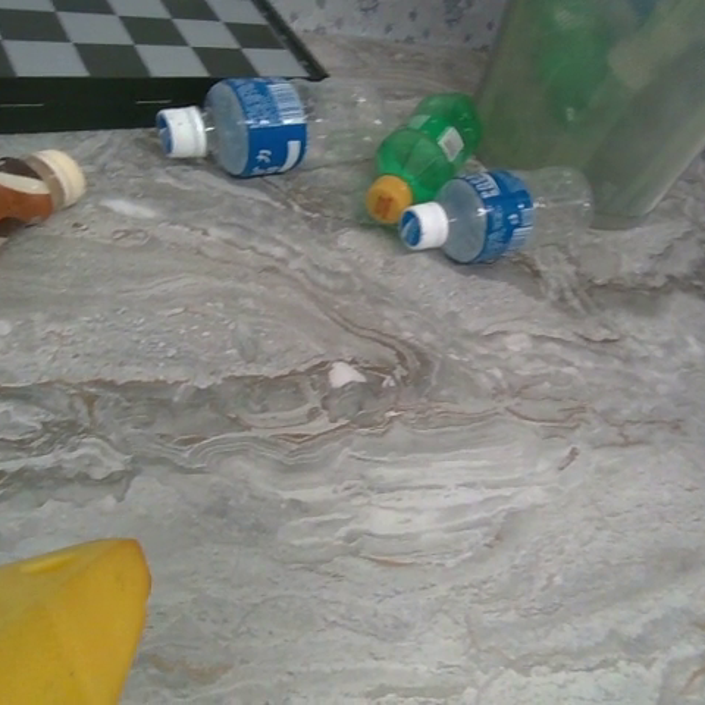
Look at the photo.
A pointer held at the blue-labelled bottle at (260,125) should indicate the brown bottle at (12,194). Which way in the image does it aim horizontally, right or left?
(A) left
(B) right
(A) left
To drop the brown bottle at (12,194) out of the shot soonest, which way should the camera pan, right or left?
(A) left
(B) right
(B) right
Pushing the white cap at (181,128) rightward: does that bring it nearer the image centre?
(A) no
(B) yes
(B) yes
